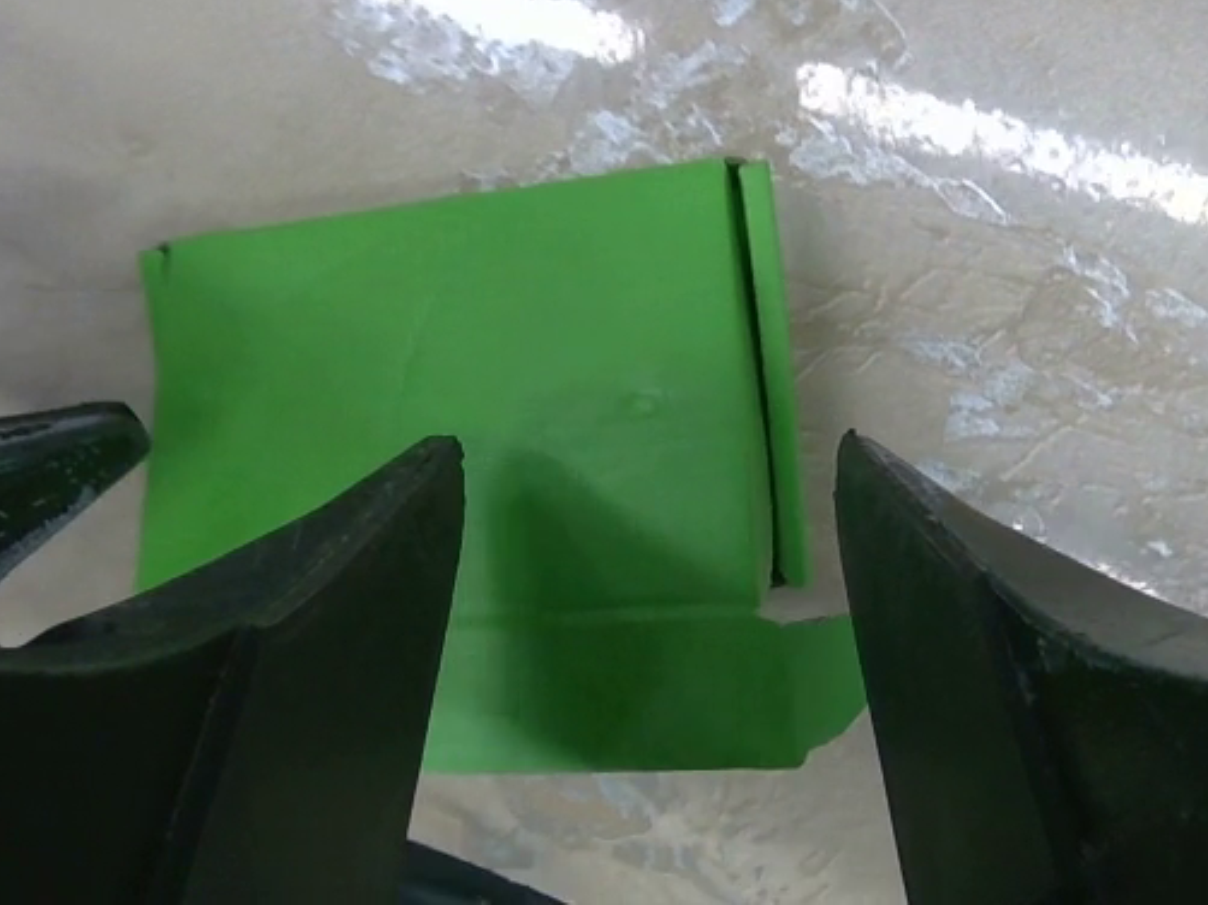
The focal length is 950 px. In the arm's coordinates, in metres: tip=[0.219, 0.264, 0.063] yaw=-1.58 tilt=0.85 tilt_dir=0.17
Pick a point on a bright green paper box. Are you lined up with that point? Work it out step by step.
Bright green paper box: at (583, 328)
Where the gripper would land if lowered vertically: (661, 443)
Error right in the image ≈ -0.014 m
Error up in the image ≈ 0.019 m
Image right, in the arm's axes = (cos(yaw), sin(yaw)) = (cos(-1.58), sin(-1.58)) = (-0.009, -1.000)
Image up, in the arm's axes = (-sin(yaw), cos(yaw)) = (1.000, -0.009)
Move = error right × image right + error up × image up = -0.014 × (-0.009, -1.000) + 0.019 × (1.000, -0.009) = (0.019, 0.014) m
New position = tip + move = (0.219, 0.264) + (0.019, 0.014) = (0.238, 0.278) m
Length of the move = √(0.019² + 0.014²) = 0.024 m
Lined up (within 0.02 m)? 0.024 ≥ 0.02, so no
